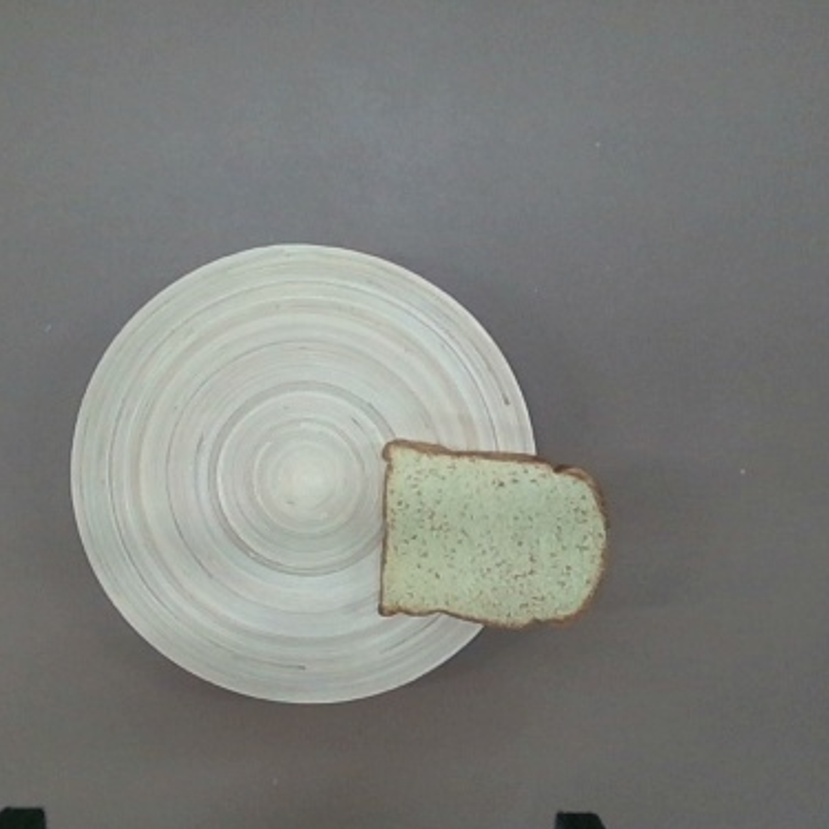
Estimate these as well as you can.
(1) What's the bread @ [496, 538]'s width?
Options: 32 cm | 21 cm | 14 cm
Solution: 14 cm
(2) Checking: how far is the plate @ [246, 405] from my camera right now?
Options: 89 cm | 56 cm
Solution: 56 cm
